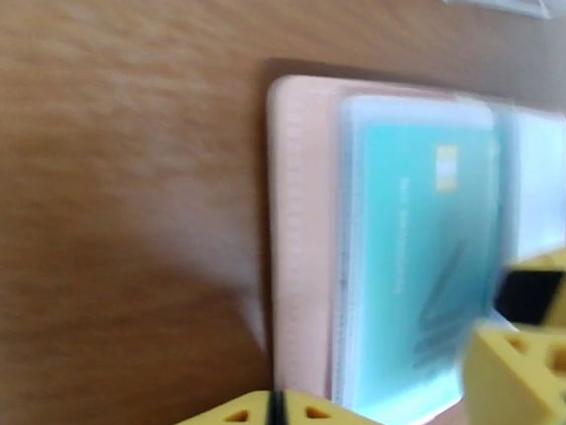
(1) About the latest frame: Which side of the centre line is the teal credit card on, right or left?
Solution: right
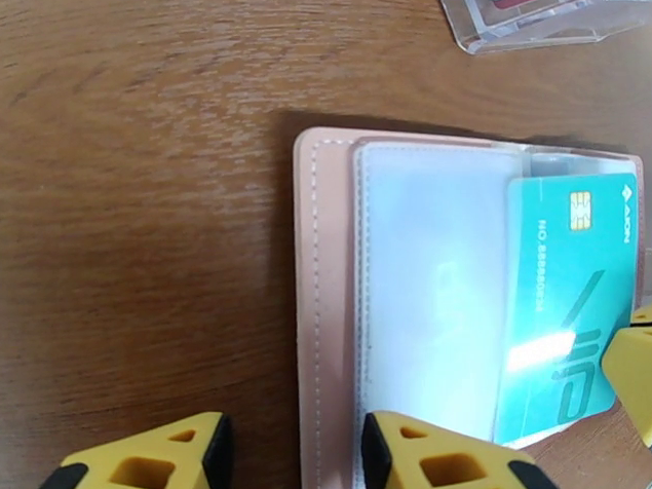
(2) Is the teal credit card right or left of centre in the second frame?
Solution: right
